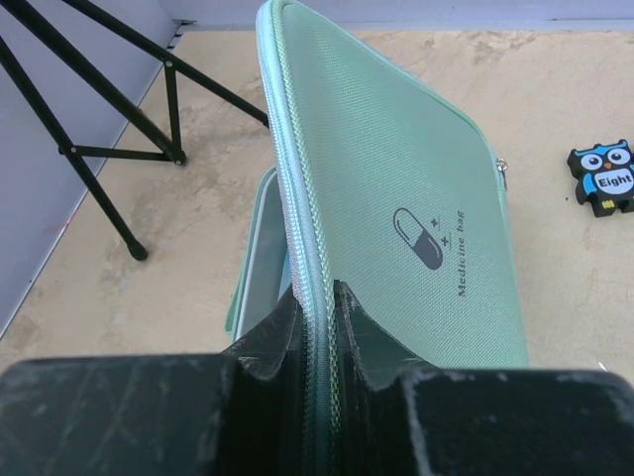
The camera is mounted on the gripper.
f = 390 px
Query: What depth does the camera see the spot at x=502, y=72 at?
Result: Its depth is about 17.9 inches.
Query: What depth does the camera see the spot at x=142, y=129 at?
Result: Its depth is about 18.8 inches.
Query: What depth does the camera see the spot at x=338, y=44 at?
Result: Its depth is about 7.6 inches.
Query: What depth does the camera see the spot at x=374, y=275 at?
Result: Its depth is about 6.4 inches.
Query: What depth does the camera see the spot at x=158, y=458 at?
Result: Its depth is about 1.1 inches.
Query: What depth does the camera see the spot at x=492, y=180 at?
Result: Its depth is about 11.1 inches.
